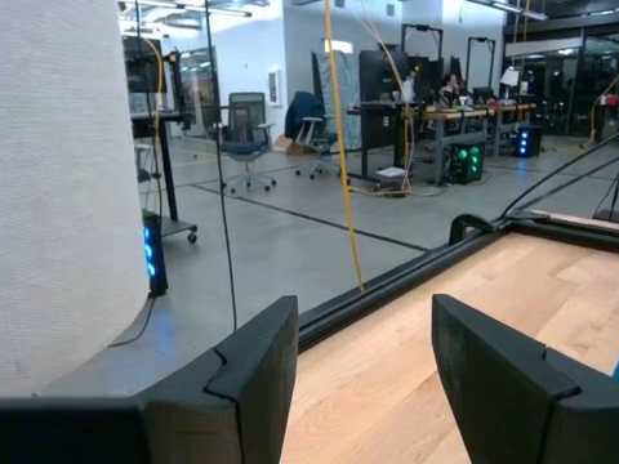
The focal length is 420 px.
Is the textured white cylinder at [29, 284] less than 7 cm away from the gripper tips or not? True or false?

false

